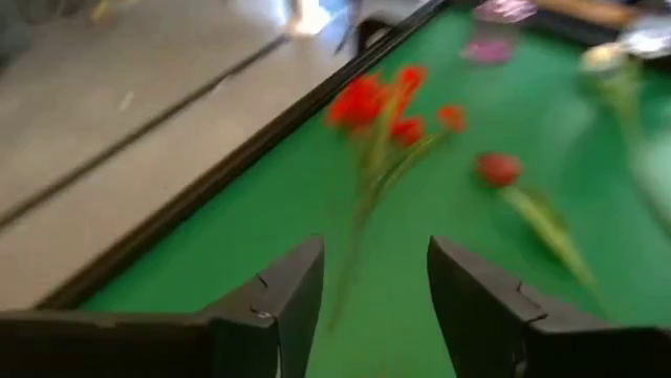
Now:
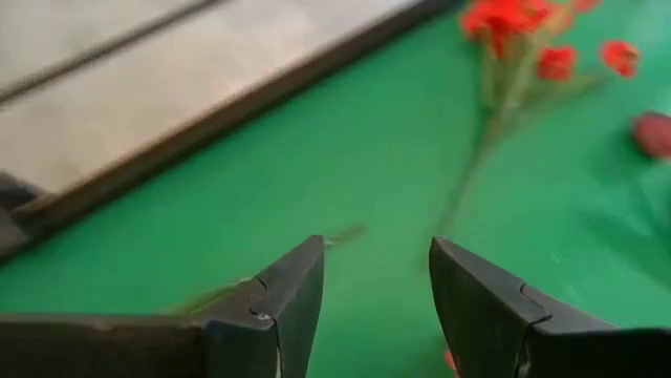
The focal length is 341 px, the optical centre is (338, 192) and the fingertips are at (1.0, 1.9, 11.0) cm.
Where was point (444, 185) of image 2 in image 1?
[340, 250]
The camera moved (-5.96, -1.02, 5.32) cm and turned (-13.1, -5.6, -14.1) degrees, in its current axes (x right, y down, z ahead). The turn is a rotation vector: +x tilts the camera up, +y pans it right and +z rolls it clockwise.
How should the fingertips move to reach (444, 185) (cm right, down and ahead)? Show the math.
Match in image 1: (340, 250)
Lens distortion: small
Without the rotation = (340, 250) rotated by (13.1, 5.6, 14.1) degrees = (368, 175)
Shift in x = 368 - 444 = -76 px
Pixels from centre = 368 - 338 = 30 px
Depth = (focal length * move right - pixels from centre * move ahead) / shift = (341 * (-5.96) - 30 * 5.32) / (-76) = (-2032.36 - 159.6) / (-76) = -2191.96 / (-76) = 28.8 cm
Right of the camera = (x - centre x) * depth / focal length = (444 - 338) * 28.8 / 341 = 9.0 cm
Down from the camera = (y - centre y) * depth / focal length = (185 - 192) * 28.8 / 341 = -0.6 cm
From the fingertips = (right, down, depth) - fingertips = (9.0, -0.6, 28.8) - (1.0, 1.9, 11.0) = (8.0, -2.5, 17.8) cm
Between the fingers? no
